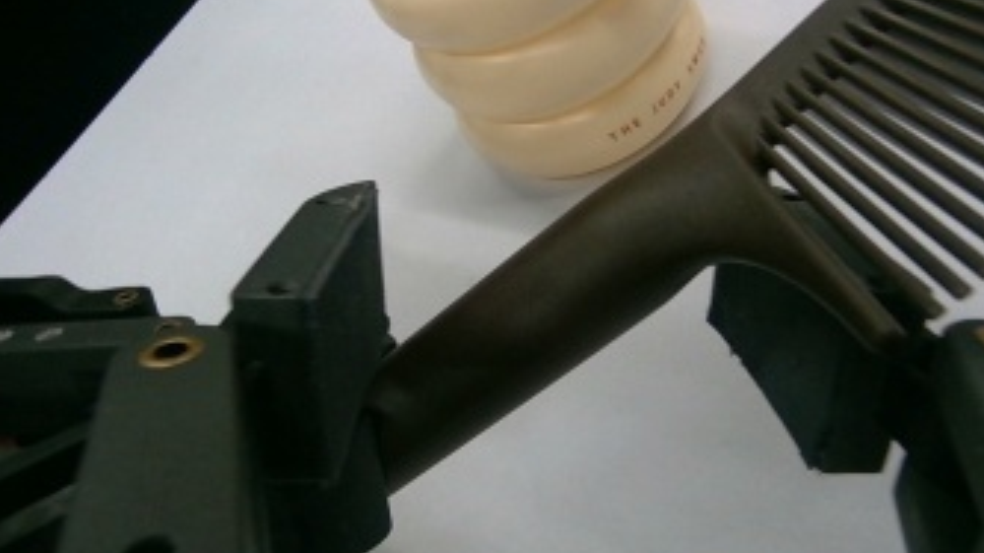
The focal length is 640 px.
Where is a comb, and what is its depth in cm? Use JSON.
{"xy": [929, 116], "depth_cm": 6.9}
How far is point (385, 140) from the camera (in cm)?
31.7
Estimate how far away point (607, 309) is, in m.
0.077
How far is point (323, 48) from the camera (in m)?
0.396
